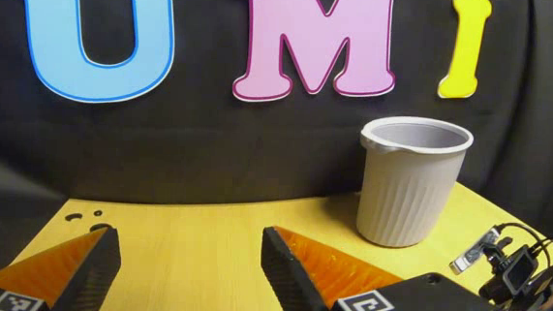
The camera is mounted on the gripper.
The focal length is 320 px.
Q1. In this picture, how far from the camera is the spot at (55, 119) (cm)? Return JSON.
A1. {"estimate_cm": 42.2}

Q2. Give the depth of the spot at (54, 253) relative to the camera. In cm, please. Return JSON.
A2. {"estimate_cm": 9.9}

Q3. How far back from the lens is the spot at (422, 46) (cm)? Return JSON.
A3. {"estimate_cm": 51.9}

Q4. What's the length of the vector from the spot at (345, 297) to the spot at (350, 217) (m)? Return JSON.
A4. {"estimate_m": 0.554}

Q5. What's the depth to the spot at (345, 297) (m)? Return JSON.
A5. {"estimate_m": 0.087}

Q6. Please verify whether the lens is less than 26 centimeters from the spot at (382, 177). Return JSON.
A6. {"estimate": false}

